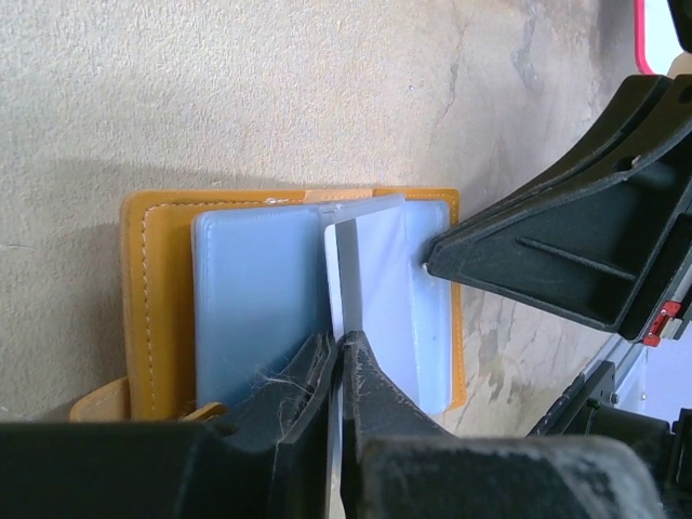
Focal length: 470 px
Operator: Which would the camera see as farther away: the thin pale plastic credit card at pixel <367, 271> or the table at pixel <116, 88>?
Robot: thin pale plastic credit card
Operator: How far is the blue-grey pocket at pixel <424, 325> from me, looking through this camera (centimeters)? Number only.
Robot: 19.3
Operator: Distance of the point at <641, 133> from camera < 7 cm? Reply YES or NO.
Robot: NO
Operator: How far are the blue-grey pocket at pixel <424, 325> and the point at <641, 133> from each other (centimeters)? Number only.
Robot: 11.0
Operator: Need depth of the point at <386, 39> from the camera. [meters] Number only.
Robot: 0.177
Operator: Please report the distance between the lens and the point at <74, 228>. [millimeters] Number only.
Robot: 104
